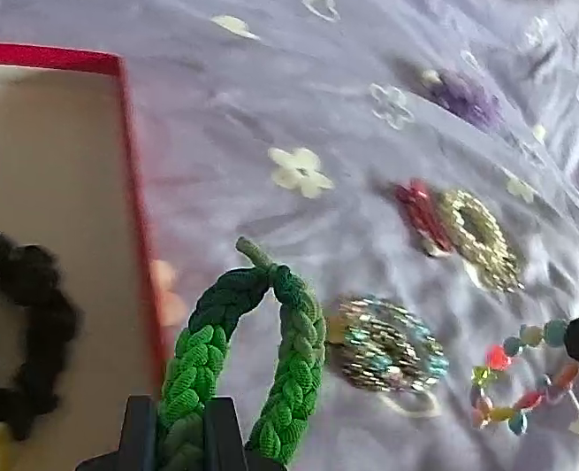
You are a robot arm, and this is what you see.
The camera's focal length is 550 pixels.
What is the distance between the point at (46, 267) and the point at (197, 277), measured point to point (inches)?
around 3.0 inches
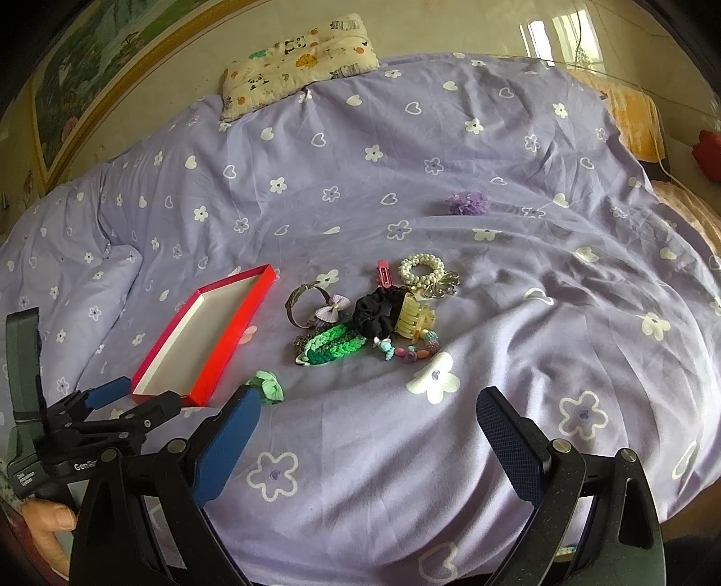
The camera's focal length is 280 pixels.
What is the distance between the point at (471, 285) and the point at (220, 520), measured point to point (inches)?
around 13.6 inches
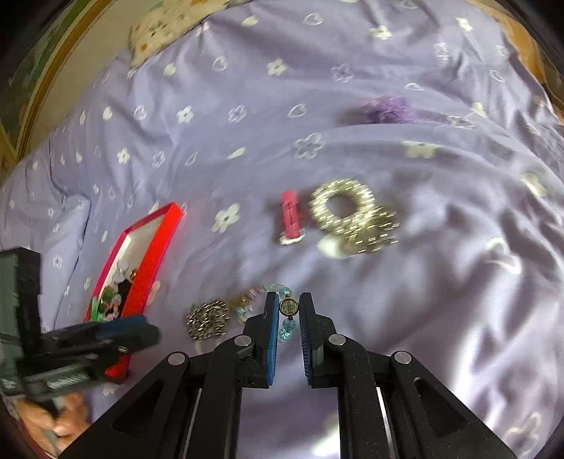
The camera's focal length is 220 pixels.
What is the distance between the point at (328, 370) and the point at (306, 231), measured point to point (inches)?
around 5.5 inches
